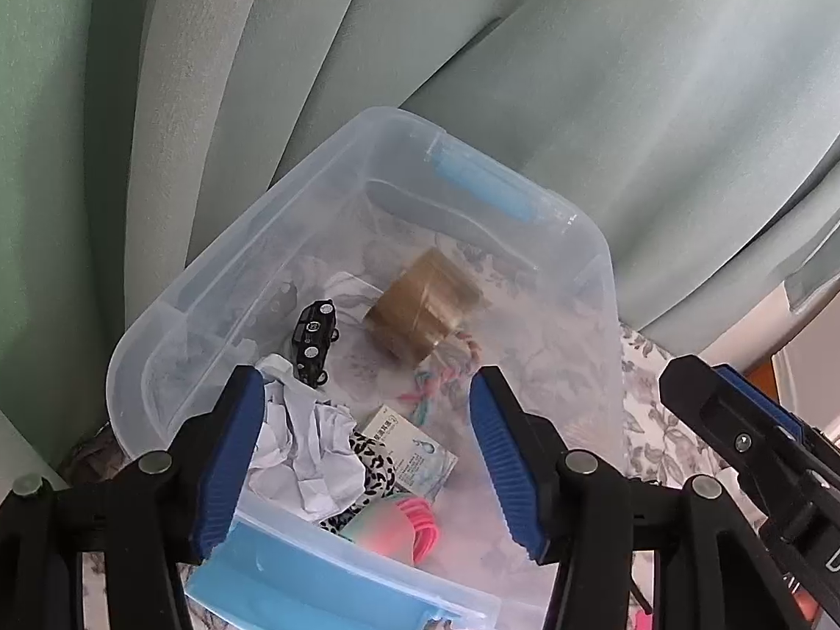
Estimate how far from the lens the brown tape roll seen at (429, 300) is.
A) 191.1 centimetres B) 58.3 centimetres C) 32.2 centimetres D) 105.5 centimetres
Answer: C
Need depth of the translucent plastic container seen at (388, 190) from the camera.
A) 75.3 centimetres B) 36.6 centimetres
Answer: B
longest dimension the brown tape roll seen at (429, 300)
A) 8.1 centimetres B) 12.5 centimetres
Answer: A
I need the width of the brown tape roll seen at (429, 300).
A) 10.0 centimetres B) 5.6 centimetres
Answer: B
